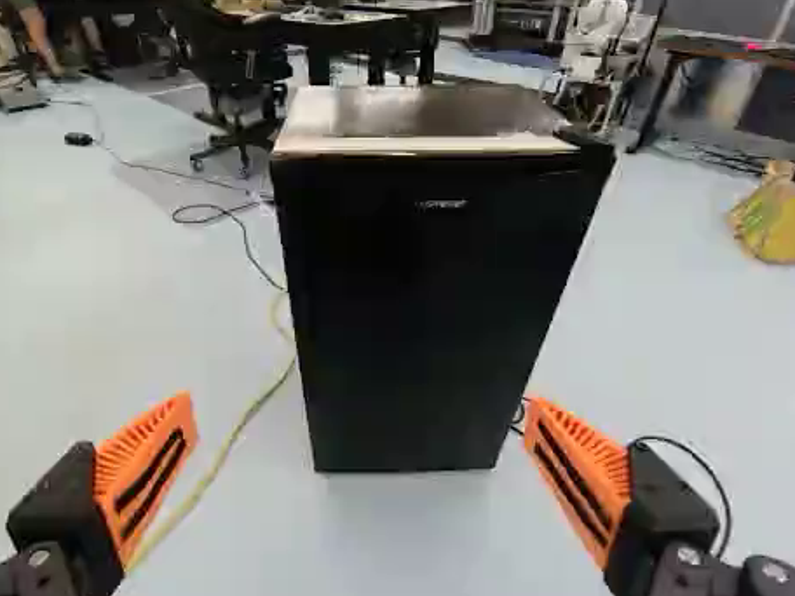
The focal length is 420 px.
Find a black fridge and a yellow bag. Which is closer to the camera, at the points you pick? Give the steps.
Black fridge: at (414, 318), depth ≈ 72.0 cm
Yellow bag: at (780, 216), depth ≈ 171.9 cm
Comparison: 72.0 < 171.9
Closer to the camera: black fridge
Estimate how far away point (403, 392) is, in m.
0.851
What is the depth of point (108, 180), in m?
2.505
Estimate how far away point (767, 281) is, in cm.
170.3
